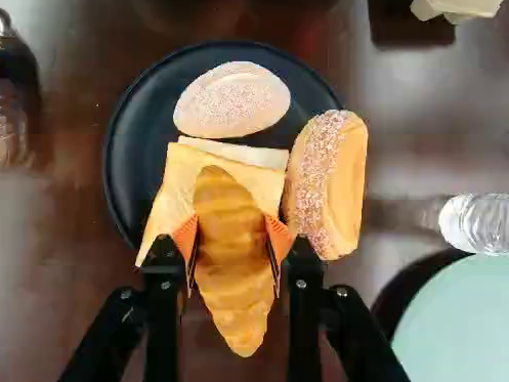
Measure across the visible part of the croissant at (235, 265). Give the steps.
Actual span ~ 12.4 cm
Edge pixels: (235, 180), (235, 352)
Span in the image = 352 - 180 = 172 px
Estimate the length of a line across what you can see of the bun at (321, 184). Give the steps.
Actual span ~ 7.0 cm
Edge pixels: (286, 181), (363, 188)
Span in the image = sqrt((363 - 286)**2 + (188 - 181)**2) = 77 px
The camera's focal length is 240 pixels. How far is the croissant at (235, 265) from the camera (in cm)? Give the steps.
Distance = focal length * actual span / span in the image = 240 * 12.4 / 172 = 17.3 cm
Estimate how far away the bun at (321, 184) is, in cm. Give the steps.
Distance = focal length * actual span / span in the image = 240 * 7.0 / 77 = 21.8 cm
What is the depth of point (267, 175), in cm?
22.0
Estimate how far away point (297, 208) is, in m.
0.21
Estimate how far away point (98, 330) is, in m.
0.10
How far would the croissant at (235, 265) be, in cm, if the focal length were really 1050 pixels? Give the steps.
Distance = focal length * actual span / span in the image = 1050 * 12.4 / 172 = 75.7 cm
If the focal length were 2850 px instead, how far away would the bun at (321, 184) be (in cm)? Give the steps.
Distance = focal length * actual span / span in the image = 2850 * 7.0 / 77 = 259.1 cm
